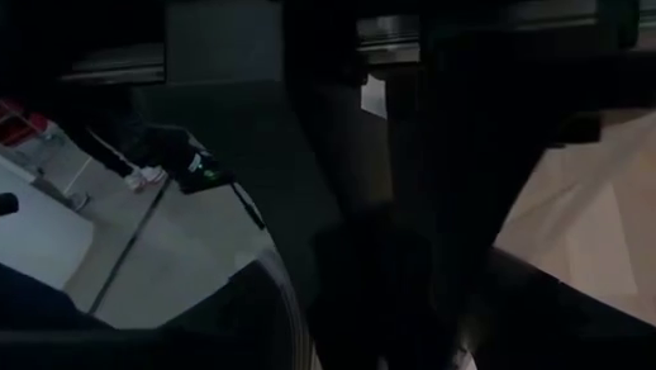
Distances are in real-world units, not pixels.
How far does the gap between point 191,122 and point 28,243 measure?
2915 millimetres

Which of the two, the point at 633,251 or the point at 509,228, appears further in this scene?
the point at 509,228

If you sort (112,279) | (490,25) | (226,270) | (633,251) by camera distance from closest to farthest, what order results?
(490,25)
(633,251)
(226,270)
(112,279)

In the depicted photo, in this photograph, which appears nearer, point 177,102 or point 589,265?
point 177,102

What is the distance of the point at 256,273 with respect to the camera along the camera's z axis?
7.9cm

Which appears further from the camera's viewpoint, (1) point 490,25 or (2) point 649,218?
(2) point 649,218

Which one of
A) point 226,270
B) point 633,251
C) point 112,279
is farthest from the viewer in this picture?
point 112,279

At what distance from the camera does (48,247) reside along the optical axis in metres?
2.484

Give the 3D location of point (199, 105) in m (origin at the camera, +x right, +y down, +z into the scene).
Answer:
(-0.022, -0.014, 0.070)

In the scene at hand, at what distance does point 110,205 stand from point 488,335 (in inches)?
128.74

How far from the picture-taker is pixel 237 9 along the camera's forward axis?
0.065 meters

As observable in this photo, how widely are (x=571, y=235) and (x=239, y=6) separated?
1.250ft

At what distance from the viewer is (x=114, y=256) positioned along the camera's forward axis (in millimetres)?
2424

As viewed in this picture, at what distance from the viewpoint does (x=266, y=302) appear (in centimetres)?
6.8

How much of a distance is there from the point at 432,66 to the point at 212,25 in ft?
0.119

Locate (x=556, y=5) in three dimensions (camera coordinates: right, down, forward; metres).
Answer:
(0.033, -0.026, 0.057)

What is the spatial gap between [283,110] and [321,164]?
0.43 inches

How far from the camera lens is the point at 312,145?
0.226 ft

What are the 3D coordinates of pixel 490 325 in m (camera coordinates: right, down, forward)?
(0.032, 0.028, 0.080)

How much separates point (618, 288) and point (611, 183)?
0.342 ft

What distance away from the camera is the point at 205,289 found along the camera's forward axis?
175.7cm

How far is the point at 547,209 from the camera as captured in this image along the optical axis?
1.266 ft

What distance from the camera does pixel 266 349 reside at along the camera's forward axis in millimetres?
64
